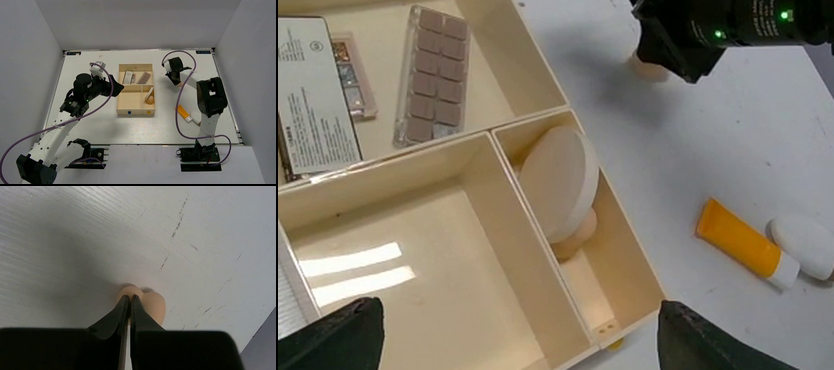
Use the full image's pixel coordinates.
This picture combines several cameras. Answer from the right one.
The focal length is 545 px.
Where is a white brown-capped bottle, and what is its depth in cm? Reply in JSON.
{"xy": [811, 249], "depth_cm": 55.4}
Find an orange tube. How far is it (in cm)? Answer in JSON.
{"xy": [739, 239], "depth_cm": 52.5}
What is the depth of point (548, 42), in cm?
51.6
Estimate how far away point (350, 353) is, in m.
0.124
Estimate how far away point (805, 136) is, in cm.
64.6
